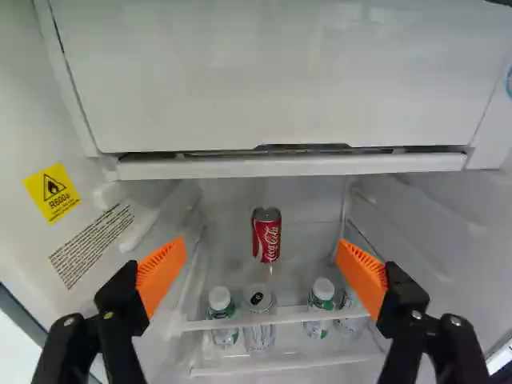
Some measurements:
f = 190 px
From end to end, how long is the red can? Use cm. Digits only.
10.8
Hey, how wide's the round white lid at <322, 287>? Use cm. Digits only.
4.0
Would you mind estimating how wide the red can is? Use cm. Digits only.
5.4
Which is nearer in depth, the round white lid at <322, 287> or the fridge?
fridge
